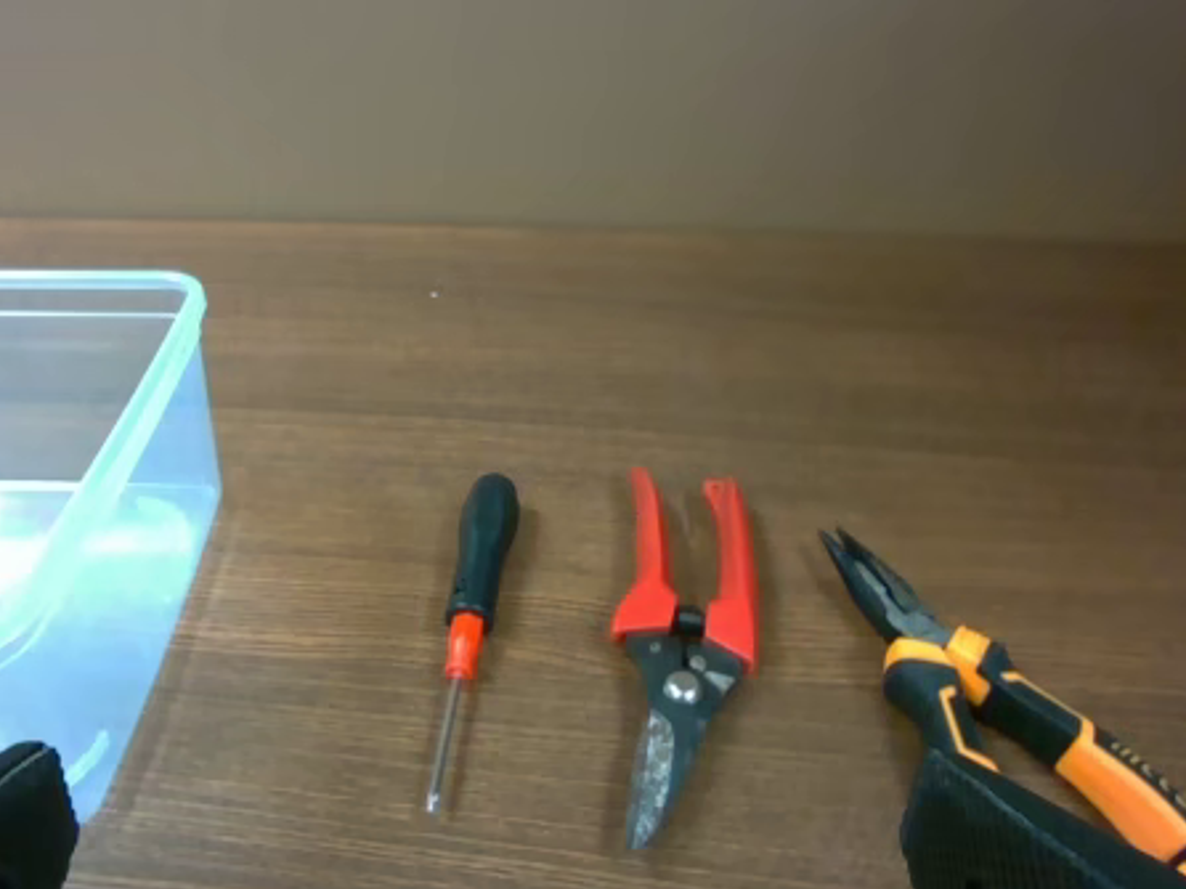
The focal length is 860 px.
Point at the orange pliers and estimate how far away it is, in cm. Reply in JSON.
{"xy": [691, 646], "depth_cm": 30.4}
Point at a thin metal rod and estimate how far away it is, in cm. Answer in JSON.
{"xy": [449, 720], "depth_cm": 28.6}
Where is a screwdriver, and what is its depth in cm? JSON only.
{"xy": [489, 505], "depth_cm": 35.3}
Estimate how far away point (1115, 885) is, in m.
0.07
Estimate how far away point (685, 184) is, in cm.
58.5
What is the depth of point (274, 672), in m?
0.30
